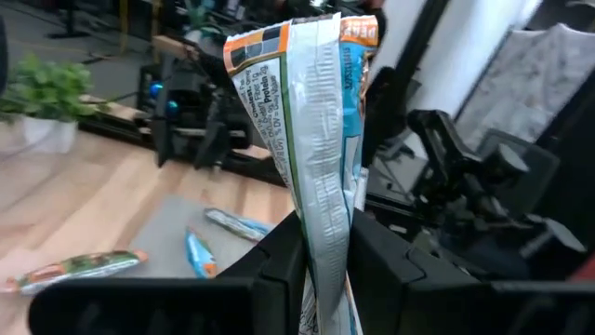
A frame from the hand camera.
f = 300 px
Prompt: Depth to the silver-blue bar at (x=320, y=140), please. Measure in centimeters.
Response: 8.0 centimeters

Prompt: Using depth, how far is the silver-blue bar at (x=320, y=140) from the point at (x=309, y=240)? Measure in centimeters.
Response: 2.8 centimeters

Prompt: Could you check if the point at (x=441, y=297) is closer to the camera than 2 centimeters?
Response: No

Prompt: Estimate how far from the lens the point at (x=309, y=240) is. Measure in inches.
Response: 3.4 inches

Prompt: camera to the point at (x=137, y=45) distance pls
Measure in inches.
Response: 163.6 inches

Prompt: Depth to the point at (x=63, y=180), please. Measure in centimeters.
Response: 48.7 centimeters

